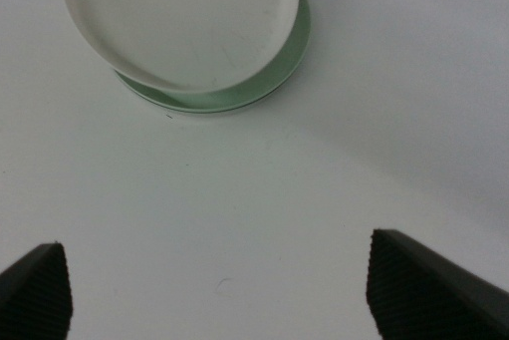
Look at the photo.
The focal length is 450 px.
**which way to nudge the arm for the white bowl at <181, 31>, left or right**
left

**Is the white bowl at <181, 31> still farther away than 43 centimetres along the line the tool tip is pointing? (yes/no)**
no

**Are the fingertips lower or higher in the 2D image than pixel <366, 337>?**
higher

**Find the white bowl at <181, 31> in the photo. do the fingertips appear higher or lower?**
lower

